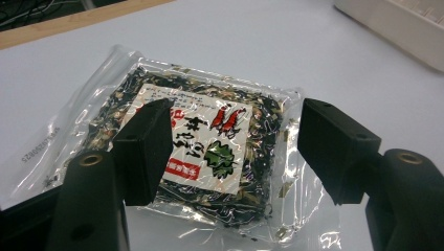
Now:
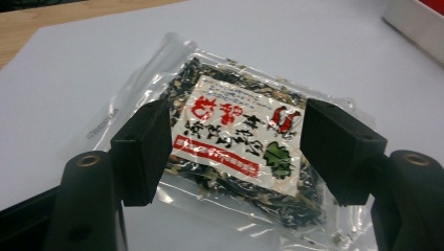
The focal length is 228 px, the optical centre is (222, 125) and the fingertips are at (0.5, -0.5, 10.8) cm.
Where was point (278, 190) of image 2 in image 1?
[218, 190]
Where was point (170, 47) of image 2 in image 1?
[113, 60]
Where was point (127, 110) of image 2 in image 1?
[66, 128]
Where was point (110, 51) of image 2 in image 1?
[53, 71]
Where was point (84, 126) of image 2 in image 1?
[17, 149]
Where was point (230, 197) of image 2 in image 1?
[170, 203]
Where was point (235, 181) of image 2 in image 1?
[174, 186]
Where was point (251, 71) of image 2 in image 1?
[196, 73]
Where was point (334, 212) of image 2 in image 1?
[280, 206]
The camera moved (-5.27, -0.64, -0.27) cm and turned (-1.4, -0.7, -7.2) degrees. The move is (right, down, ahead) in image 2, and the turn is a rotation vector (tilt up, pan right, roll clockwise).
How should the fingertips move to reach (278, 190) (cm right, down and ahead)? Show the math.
In image 1: (218, 190)
Lens distortion: small
Corrected for the turn = (218, 190) rotated by (1.4, 0.7, 7.2) degrees = (213, 183)
Disparity in x = 213 - 278 = -65 px
Pixels from centre = 213 - 222 = -9 px
Depth = (focal length * move right - pixels from centre * move ahead) / disparity = (228 * (-5.27) - (-9) * (-0.27)) / (-65) = (-1201.56 - 2.43) / (-65) = -1203.99 / (-65) = 18.5 cm
Right of the camera = (x - centre x) * depth / focal length = (278 - 222) * 18.5 / 228 = 4.5 cm
Down from the camera = (y - centre y) * depth / focal length = (190 - 125) * 18.5 / 228 = 5.3 cm
From the fingertips = (right, down, depth) - fingertips = (4.5, 5.3, 18.5) - (0.5, -0.5, 10.8) = (4.0, 5.8, 7.7) cm
If I closed now, would that point be between the fingertips? no
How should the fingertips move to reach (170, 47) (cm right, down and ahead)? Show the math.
In image 1: (113, 60)
Lens distortion: small
Corrected for the turn = (113, 60) rotated by (1.4, 0.7, 7.2) degrees = (125, 41)
Disparity in x = 125 - 170 = -45 px
Pixels from centre = 125 - 222 = -97 px
Depth = (focal length * move right - pixels from centre * move ahead) / disparity = (228 * (-5.27) - (-97) * (-0.27)) / (-45) = (-1201.56 - 26.19) / (-45) = -1227.75 / (-45) = 27.3 cm
Right of the camera = (x - centre x) * depth / focal length = (170 - 222) * 27.3 / 228 = -6.2 cm
Down from the camera = (y - centre y) * depth / focal length = (47 - 125) * 27.3 / 228 = -9.3 cm
From the fingertips = (right, down, depth) - fingertips = (-6.2, -9.3, 27.3) - (0.5, -0.5, 10.8) = (-6.7, -8.8, 16.5) cm
If I closed now, would that point be between the fingertips? no
